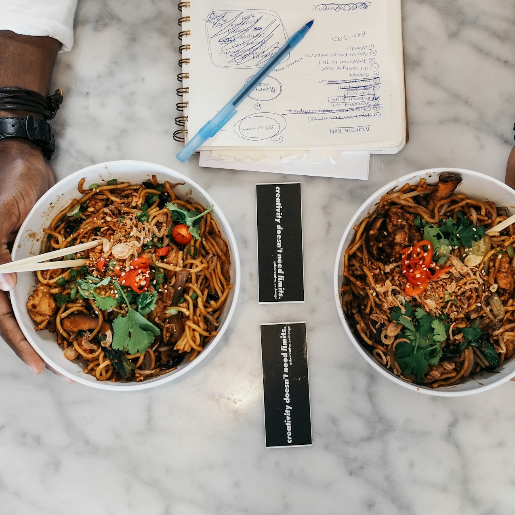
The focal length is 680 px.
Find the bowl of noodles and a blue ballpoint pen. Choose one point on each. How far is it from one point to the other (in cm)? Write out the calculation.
Bowl of noodles: pixel (127, 275), depth ≈ 48.2 cm
Blue ballpoint pen: pixel (240, 96), depth ≈ 53.3 cm
Difference in the image plane ≈ 15.6 cm
Depth difference = 53.3 - 48.2 = 5.1 cm
Distance = sqrt(difference in the image plane^2 + depth difference^2) = sqrt(15.6^2 + 5.1^2) = 16.4 cm
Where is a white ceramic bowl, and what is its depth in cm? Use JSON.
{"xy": [33, 247], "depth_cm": 49.0}
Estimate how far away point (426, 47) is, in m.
0.564
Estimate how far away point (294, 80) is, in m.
0.545
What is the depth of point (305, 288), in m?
0.541
